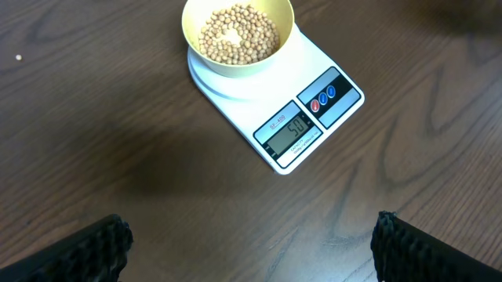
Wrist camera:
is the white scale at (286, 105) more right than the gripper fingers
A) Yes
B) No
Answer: A
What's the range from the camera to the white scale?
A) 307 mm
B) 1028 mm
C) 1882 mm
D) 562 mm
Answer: A
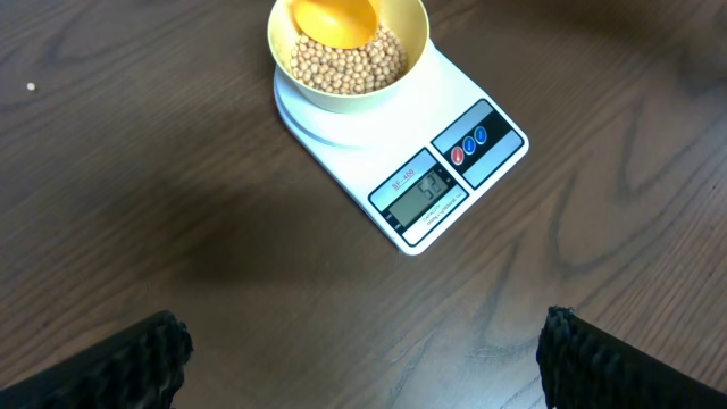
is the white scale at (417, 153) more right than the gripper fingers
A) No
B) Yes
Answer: B
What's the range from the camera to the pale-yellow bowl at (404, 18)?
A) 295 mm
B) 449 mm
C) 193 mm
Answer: A
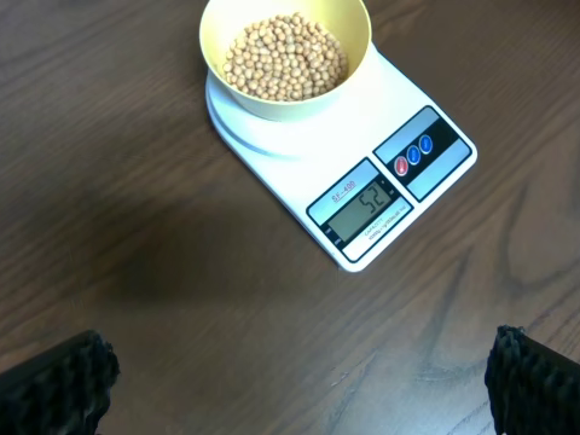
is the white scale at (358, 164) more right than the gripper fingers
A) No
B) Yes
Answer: B
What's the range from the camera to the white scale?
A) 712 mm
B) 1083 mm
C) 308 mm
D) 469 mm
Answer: C
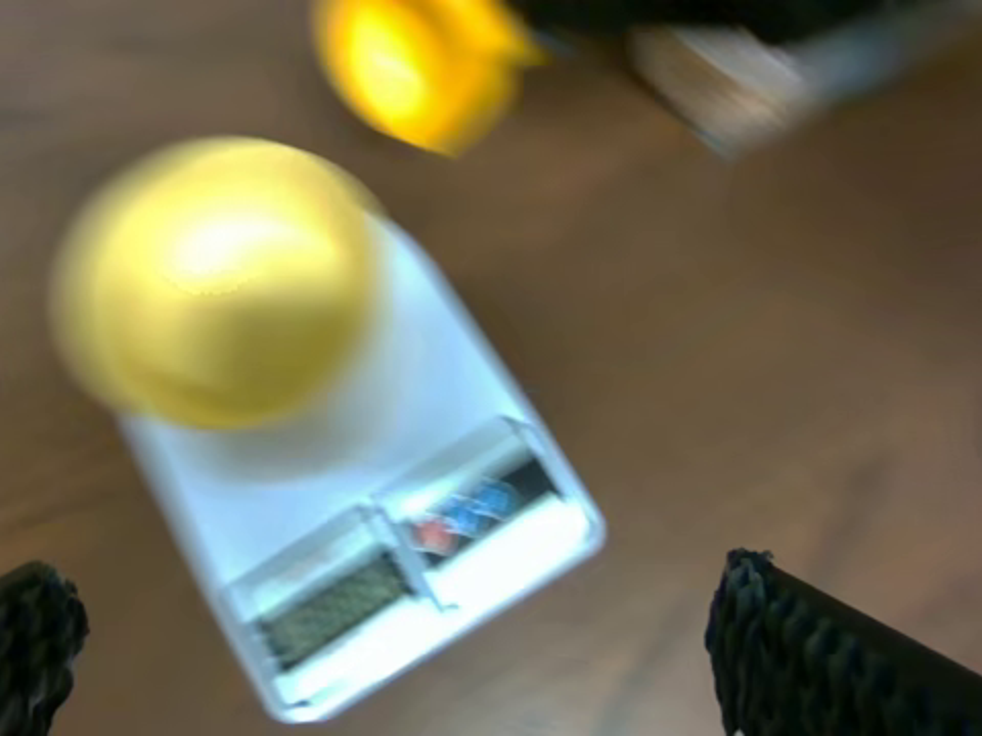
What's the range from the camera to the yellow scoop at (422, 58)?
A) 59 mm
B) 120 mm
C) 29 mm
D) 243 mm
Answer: D
